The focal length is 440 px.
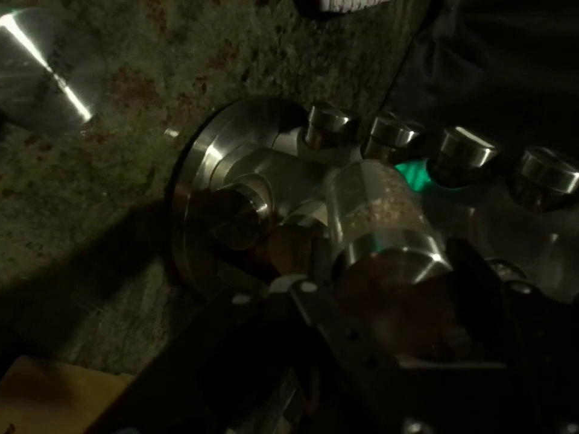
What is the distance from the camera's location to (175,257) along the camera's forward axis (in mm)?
351

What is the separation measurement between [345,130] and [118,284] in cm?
21.0

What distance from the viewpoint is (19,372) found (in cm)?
27.8

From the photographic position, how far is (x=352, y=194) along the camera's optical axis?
18.5 cm

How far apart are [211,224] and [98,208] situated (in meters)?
0.074

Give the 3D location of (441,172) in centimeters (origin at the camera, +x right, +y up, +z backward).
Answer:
(11.0, 3.3, -31.9)

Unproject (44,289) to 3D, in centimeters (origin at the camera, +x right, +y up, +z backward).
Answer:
(-15.4, -4.6, -28.5)

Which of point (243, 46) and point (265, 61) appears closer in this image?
point (243, 46)

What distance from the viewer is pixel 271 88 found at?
15.68 inches

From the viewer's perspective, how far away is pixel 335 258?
155 mm

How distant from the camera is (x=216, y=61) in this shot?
339 mm

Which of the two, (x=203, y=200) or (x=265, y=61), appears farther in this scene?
(x=265, y=61)

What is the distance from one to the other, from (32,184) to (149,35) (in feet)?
0.384

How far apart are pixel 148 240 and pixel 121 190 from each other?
50mm

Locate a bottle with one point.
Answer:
(379,207)

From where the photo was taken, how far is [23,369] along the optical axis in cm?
27.9

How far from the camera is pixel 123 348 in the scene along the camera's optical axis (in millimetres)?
354

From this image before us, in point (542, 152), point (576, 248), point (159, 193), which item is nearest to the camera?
point (576, 248)
